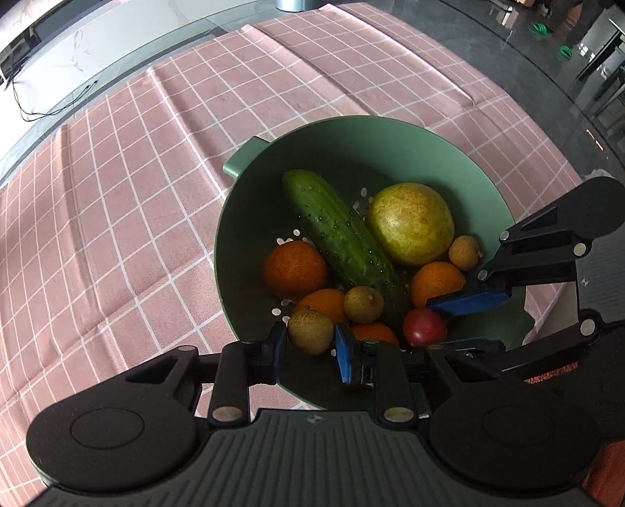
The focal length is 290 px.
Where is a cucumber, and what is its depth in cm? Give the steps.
Position in the image: (335, 227)
Edge pixels: (331, 266), (372, 236)
Apparent span = √((372 - 331)² + (266 - 236)²) = 51 px
Real span ≈ 3.5 cm
Distance from the camera = focal length · real span / apparent span = 290 · 3.5 / 51 = 19.9 cm
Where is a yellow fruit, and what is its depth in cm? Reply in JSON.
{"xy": [409, 218], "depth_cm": 18.9}
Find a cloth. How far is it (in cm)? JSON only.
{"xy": [109, 217], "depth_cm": 24.7}
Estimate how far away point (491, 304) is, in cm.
14.3
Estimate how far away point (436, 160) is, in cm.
20.2
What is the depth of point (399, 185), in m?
0.202
